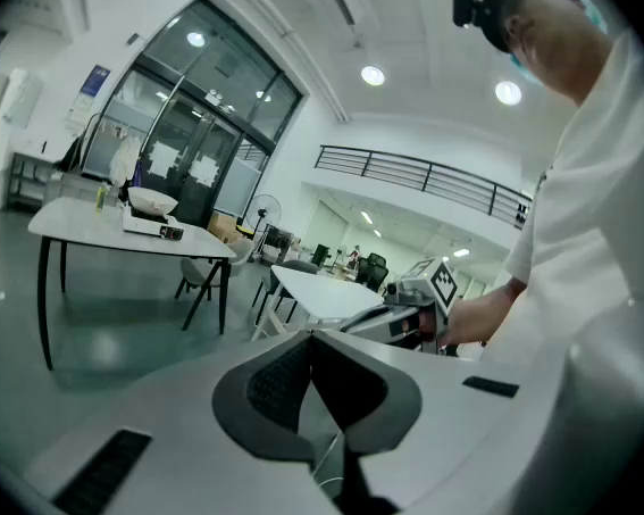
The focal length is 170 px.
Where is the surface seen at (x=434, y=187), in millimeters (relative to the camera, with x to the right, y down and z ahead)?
(2401, -1464, 3143)

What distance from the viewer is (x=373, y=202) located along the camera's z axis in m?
4.00

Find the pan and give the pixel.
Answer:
[150,199]

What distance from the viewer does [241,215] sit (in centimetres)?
388.2

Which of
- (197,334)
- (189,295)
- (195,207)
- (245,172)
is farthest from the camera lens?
(245,172)

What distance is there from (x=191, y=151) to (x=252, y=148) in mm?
1465

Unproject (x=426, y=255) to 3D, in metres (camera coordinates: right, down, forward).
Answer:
(3.361, -0.052, 5.102)

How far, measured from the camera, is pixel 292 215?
4823 millimetres

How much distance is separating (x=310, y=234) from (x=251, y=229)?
96.11 inches

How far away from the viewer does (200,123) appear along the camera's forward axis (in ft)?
7.20

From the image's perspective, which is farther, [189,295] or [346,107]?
[346,107]

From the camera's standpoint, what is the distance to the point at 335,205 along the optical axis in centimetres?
550.0

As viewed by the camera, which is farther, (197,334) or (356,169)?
(356,169)

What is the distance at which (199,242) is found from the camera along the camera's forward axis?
96.3 centimetres

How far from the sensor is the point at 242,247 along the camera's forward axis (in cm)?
143.3

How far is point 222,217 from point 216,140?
5.198ft

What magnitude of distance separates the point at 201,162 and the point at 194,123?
2.468 ft

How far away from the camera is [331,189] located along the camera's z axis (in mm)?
4383
